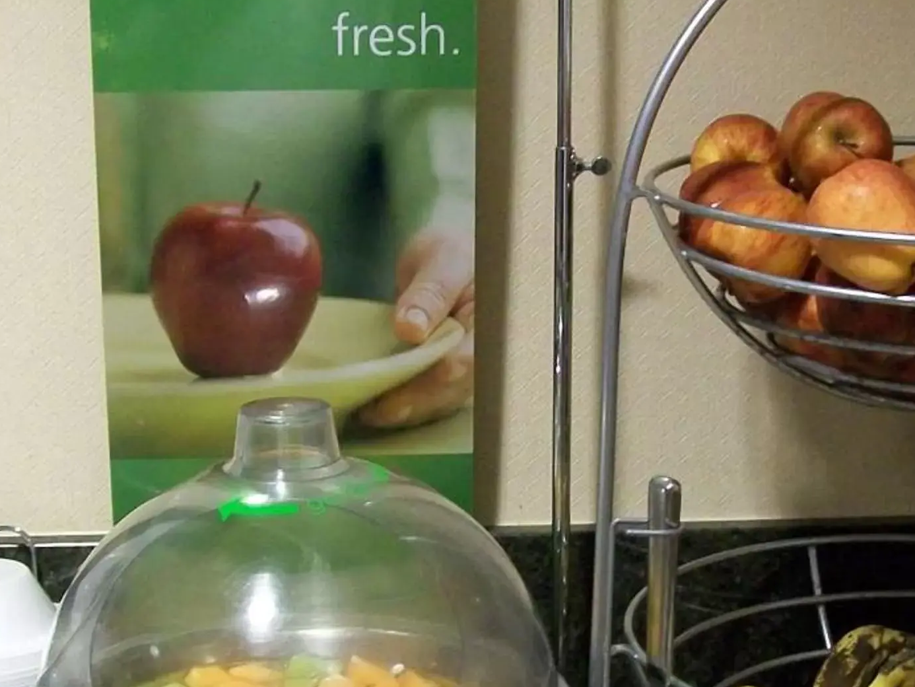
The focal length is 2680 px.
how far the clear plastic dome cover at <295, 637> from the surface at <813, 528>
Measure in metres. 0.43
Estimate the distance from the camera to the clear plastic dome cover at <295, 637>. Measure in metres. 1.46
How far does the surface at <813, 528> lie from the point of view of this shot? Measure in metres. 1.73
